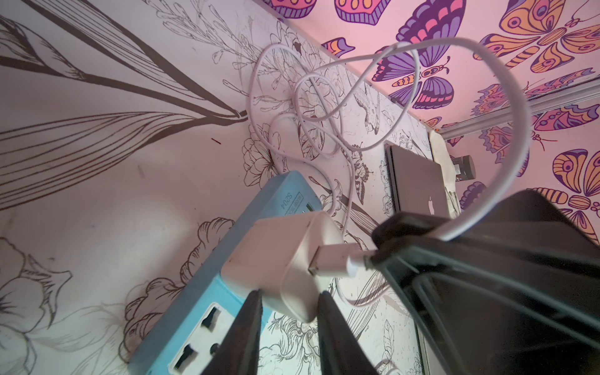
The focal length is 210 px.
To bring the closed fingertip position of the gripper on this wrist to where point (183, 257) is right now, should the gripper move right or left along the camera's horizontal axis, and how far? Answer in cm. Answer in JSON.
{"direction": "left", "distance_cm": 7.1}

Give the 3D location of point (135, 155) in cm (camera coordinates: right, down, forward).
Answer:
(-9.8, -1.7, 13.3)

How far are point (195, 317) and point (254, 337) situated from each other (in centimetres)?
5.5

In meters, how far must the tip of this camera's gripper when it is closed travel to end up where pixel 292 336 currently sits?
0.12

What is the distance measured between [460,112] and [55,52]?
0.81 meters

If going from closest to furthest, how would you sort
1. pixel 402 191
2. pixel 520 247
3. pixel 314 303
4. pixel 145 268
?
1. pixel 520 247
2. pixel 314 303
3. pixel 145 268
4. pixel 402 191

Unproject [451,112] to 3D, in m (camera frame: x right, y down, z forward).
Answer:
(0.467, -0.196, 0.607)

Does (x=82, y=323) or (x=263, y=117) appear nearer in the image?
(x=82, y=323)

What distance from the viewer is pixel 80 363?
10.3 centimetres

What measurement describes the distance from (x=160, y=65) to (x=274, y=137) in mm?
105

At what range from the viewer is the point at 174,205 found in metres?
0.14

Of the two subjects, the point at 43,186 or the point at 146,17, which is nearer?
the point at 43,186

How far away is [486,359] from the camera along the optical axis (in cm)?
8.0

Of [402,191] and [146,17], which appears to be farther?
[402,191]

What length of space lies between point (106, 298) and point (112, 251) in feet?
0.07

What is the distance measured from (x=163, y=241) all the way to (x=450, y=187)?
0.72m

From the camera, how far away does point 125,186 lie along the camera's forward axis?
0.417 ft

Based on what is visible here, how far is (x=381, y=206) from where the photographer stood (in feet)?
1.10

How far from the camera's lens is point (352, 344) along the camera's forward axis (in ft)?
0.21

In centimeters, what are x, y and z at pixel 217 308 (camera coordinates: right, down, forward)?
(-4.2, 6.7, 12.1)

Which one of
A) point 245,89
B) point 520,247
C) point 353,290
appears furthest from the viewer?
point 353,290

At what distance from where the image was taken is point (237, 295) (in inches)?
5.01

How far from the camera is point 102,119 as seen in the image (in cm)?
12.5

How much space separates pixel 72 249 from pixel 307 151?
20.0cm

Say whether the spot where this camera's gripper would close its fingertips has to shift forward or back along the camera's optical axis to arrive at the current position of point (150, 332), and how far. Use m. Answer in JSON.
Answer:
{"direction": "forward", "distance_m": 0.025}

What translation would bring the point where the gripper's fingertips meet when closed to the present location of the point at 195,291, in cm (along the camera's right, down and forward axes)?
(-5.6, 0.9, 2.9)

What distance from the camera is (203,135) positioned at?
0.17m
